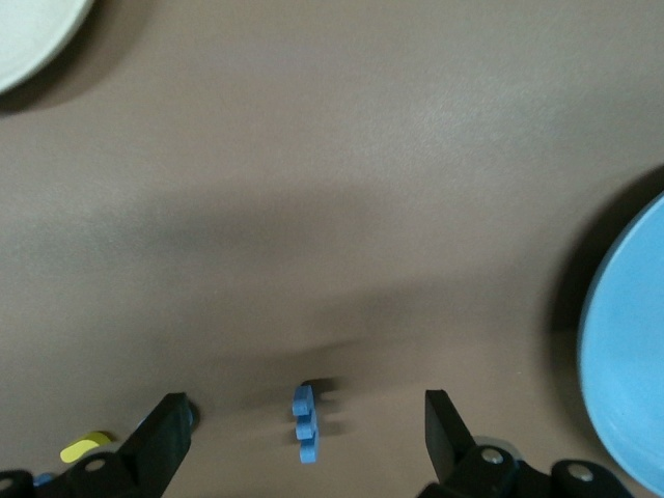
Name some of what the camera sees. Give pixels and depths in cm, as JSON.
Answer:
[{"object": "blue letter", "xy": [305, 421], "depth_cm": 20.8}]

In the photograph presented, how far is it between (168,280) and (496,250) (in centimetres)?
17.5

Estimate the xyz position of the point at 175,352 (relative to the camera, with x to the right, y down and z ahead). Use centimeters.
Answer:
(-8.8, 5.6, 22.2)

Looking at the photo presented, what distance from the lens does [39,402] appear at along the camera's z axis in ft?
0.745

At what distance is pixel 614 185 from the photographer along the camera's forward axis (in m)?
0.205

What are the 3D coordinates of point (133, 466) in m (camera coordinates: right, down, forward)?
(-0.056, 0.060, 0.111)

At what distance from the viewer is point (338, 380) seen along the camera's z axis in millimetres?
225

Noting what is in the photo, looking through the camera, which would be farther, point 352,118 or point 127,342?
point 127,342

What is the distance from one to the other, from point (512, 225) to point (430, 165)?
0.177 ft

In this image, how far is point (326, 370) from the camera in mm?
224

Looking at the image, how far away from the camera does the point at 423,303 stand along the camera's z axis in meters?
0.217

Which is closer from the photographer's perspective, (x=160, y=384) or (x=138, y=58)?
(x=138, y=58)

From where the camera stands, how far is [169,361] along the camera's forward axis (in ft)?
0.731

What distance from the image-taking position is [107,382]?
225mm

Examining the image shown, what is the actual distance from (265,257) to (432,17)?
14.5 cm

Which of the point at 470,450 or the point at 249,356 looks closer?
the point at 470,450

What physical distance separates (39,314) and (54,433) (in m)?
0.072

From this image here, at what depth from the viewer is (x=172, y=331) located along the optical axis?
0.721ft
